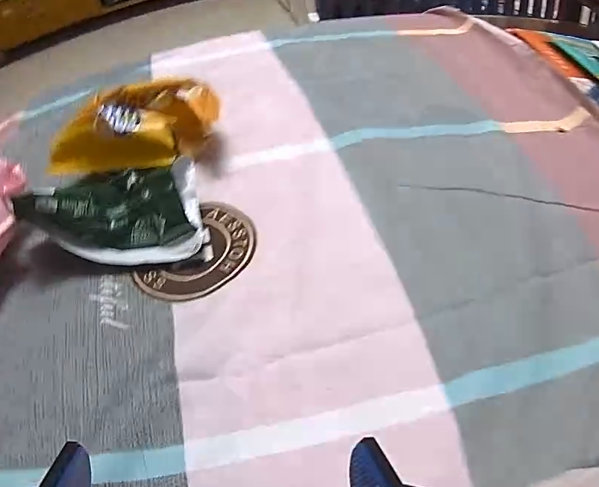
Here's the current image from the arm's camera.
(1) What distance separates the point at (236, 425) from the camera? Reply in plain English.
Solution: 207 millimeters from the camera.
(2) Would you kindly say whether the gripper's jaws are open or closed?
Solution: They are open.
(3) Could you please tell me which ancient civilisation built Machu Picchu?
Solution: The Inca civilisation
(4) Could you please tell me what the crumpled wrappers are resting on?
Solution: The wrappers are resting on a striped cloth.
(5) please estimate depth for the spot at (380, 308)
Reply in plain English.
Solution: Looks like 250 millimeters.
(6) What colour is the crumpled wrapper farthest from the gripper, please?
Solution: That wrapper is yellow.
